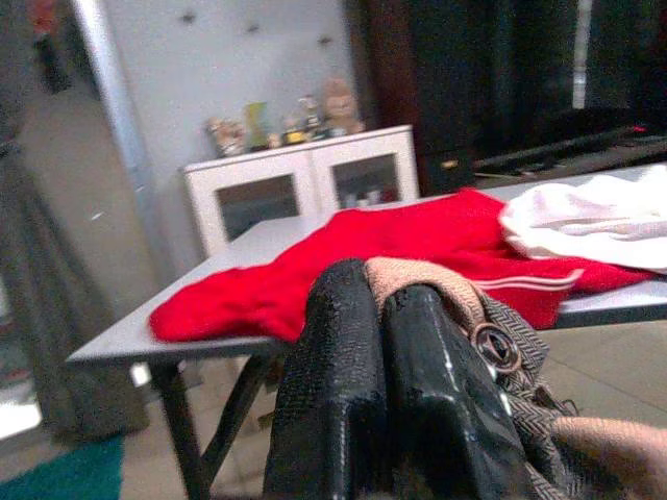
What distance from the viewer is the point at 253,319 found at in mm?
410

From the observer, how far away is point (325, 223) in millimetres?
942

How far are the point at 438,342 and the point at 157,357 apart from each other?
0.433m

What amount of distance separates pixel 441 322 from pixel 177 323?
0.432 metres

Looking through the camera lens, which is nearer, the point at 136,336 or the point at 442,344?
the point at 442,344

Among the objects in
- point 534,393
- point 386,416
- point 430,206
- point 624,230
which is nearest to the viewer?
point 386,416

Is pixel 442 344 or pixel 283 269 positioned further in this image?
pixel 283 269

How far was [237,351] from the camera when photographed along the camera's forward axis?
1.376ft

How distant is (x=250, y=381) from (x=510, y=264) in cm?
45.4

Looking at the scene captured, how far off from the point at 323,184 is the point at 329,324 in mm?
1300

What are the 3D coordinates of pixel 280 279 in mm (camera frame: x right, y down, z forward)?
(-72, 39, 542)

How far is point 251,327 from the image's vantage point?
0.418m

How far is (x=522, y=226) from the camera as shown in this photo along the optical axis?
499mm

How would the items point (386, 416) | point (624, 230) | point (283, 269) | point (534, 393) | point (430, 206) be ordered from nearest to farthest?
point (386, 416) → point (534, 393) → point (624, 230) → point (283, 269) → point (430, 206)

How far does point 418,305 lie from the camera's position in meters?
0.074

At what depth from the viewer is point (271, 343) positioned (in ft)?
1.352

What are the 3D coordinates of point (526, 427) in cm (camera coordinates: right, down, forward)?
(4.1, 3.8, 8.9)

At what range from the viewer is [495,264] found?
444 millimetres

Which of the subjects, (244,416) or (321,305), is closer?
(321,305)

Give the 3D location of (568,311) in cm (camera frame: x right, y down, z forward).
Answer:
(19.8, 5.3, 35.9)

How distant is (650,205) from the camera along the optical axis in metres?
0.420

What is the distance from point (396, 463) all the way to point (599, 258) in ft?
1.406

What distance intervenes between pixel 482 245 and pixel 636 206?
0.175 metres
